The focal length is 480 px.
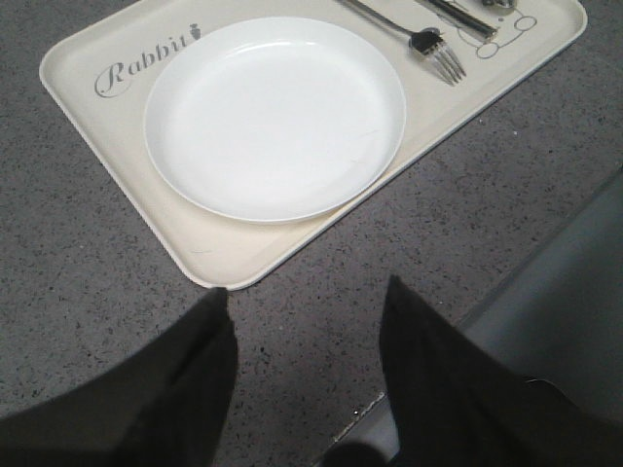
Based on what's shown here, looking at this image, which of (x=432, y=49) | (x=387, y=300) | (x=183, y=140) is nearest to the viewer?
(x=387, y=300)

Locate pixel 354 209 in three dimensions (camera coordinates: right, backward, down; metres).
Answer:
(0.029, -0.319, -0.002)

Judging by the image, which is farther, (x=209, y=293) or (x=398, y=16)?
(x=398, y=16)

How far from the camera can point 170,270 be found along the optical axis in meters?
0.302

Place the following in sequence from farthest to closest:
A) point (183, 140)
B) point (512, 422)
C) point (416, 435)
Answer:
point (183, 140) > point (416, 435) > point (512, 422)

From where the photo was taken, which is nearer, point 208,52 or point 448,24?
point 208,52

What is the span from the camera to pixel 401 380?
10.6 cm

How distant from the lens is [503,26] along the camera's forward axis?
1.293 feet

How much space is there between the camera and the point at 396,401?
0.361 ft

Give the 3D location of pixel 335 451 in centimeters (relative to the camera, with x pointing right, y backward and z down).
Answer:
(1.2, -24.9, 12.4)

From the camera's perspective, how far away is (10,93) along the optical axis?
0.381 m

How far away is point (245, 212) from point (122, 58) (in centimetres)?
18.4

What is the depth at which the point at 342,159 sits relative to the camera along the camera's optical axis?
1.104ft

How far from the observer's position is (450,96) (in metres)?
0.361

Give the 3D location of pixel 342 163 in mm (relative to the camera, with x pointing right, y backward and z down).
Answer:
(21, -335, -34)

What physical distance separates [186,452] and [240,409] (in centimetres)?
19.2

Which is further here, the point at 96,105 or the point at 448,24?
the point at 448,24

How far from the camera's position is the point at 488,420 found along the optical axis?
0.070 m

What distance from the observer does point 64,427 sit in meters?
0.064

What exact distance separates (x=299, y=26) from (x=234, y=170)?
0.139m

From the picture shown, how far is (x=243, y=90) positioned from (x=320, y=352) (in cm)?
20.7

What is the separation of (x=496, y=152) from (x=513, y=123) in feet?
0.098

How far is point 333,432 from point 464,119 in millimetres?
228
